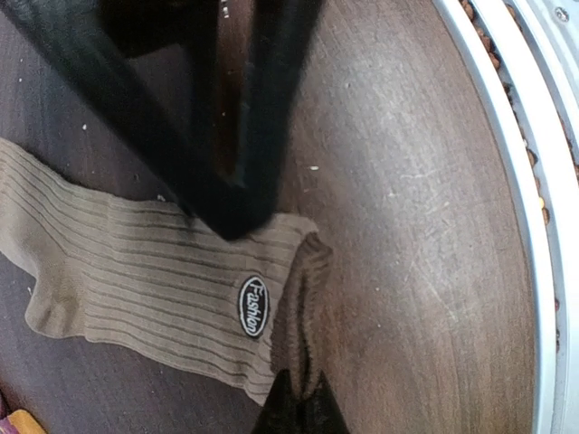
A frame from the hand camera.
[INFO] distance camera to the counter @ column 407, row 181: 11.9 cm
[INFO] the spot at pixel column 109, row 372 camera range: 14.0 cm
[INFO] camera range to the tan sock @ column 136, row 271: 13.4 cm
[INFO] depth reading for the spot at pixel column 546, row 116: 10.9 cm
[INFO] d(the tan sock @ column 136, row 271, the counter @ column 407, row 181): 13.2 cm
[INFO] measured depth of the spot at pixel column 563, row 226: 11.0 cm
[INFO] the spot at pixel column 373, row 373 depth (from camera): 12.2 cm
[INFO] the spot at pixel column 217, row 328 distance from viewpoint: 13.0 cm
